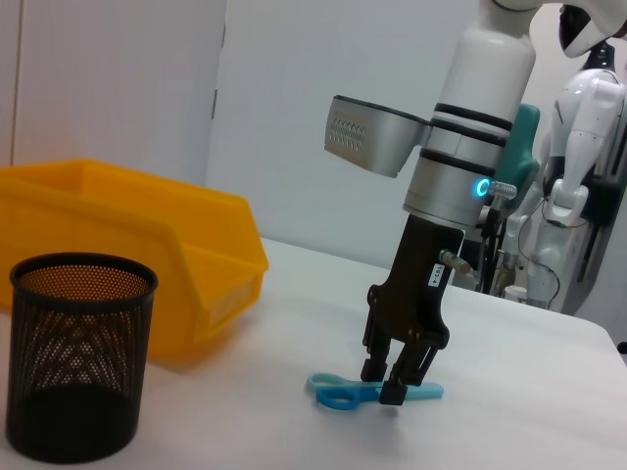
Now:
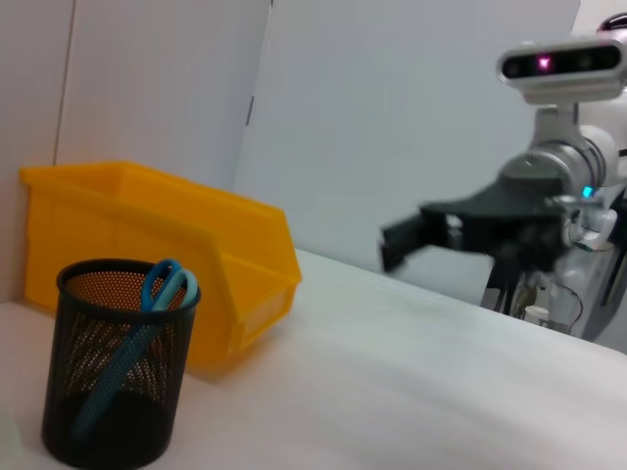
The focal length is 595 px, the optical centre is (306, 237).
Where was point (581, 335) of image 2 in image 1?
[560, 310]
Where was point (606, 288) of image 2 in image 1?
[582, 264]
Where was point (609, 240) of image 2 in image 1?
[582, 216]
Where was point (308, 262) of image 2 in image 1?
[280, 252]
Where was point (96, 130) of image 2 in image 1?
[53, 128]
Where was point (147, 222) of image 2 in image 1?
[105, 216]
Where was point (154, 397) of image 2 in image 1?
[116, 386]
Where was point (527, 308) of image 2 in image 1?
[506, 288]
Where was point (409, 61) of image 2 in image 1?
[368, 46]
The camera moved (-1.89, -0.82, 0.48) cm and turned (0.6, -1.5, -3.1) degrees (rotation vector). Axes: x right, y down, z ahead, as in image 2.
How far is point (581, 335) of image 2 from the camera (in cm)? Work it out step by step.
In image 1: (560, 310)
Lens distortion: small
Without the rotation = (560, 310) rotated by (-0.6, 1.5, 3.1) degrees = (574, 331)
Disparity in x = 574 - 581 = -7 px, too small to triangulate
Depth by eye ~ 200.5 cm
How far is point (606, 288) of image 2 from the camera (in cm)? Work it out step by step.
In image 1: (582, 264)
Lens distortion: small
Without the rotation = (582, 264) rotated by (-0.6, 1.5, 3.1) degrees = (599, 286)
Disparity in x = 599 - 606 = -7 px, too small to triangulate
Depth by eye ~ 196.7 cm
